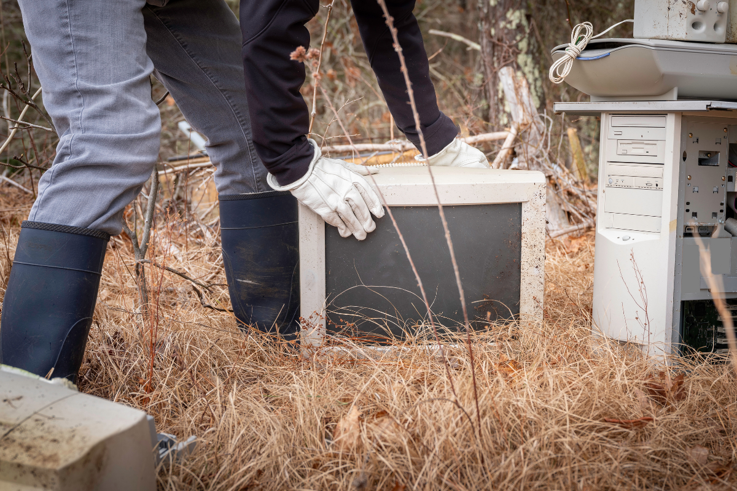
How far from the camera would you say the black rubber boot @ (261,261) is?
Approximately 1.312 meters.
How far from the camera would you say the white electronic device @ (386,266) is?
Approximately 1.239 meters.
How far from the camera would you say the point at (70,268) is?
Approximately 1.033 meters.
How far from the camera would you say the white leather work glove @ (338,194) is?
Approximately 1.195 meters.
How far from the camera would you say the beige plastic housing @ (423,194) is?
Approximately 1.200 meters.
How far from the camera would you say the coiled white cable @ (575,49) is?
Approximately 1.219 meters.
